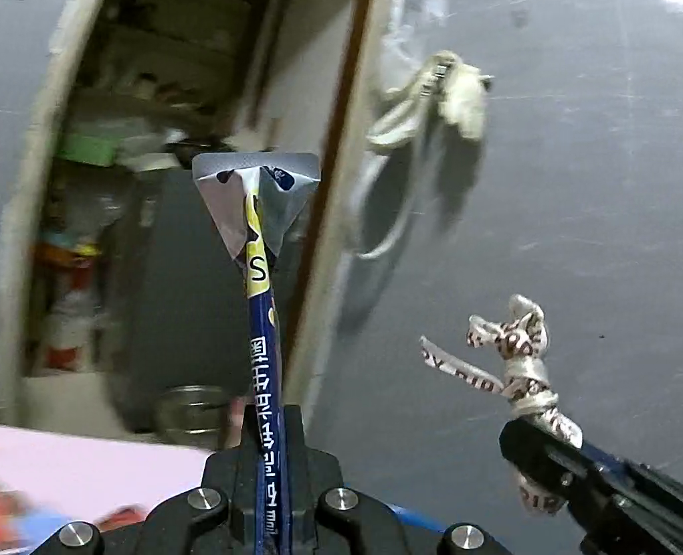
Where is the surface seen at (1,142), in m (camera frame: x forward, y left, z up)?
(0.512, 0.581, 0.261)

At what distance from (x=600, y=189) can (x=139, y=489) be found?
81.8 centimetres

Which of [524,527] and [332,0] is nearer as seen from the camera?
[524,527]

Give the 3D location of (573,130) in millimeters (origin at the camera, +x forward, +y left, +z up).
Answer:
(680, -469, 292)

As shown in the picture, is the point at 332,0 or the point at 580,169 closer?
the point at 580,169

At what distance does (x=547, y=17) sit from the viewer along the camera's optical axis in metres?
0.717

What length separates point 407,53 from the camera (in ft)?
3.135

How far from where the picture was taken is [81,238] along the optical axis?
1596 mm

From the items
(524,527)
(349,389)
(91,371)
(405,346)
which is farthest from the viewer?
(91,371)

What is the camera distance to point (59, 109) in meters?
0.596

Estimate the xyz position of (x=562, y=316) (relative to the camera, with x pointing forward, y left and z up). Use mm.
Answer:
(666, -406, -60)

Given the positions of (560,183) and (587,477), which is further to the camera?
(560,183)

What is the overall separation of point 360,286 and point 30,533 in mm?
948

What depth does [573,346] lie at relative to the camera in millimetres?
639

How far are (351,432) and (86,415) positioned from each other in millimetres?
893

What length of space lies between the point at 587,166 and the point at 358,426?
80.9cm

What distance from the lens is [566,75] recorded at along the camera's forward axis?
2.266 feet

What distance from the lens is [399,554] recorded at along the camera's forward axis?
6.2 cm

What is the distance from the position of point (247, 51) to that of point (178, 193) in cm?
132.3

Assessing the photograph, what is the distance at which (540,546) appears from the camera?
56.9 centimetres

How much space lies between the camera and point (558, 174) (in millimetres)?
706

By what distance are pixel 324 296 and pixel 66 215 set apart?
136.7 cm

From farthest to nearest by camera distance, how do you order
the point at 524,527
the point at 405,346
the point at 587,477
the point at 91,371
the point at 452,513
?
the point at 91,371 > the point at 405,346 > the point at 452,513 > the point at 524,527 > the point at 587,477
